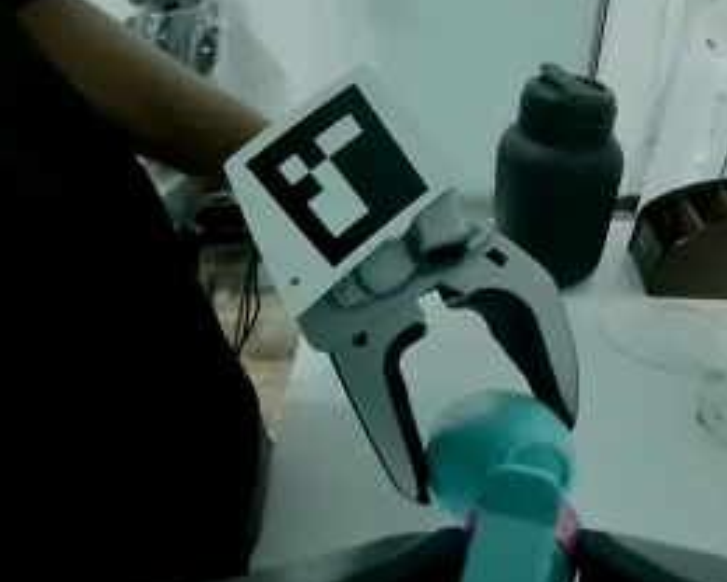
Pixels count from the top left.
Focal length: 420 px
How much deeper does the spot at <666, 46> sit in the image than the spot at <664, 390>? roughly 95.3 cm
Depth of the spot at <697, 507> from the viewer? roughly 23.6 cm
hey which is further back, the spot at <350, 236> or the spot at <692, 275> the spot at <692, 275>
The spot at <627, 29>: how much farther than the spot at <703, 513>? roughly 106.4 cm
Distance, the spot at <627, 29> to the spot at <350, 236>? roughly 180.3 cm
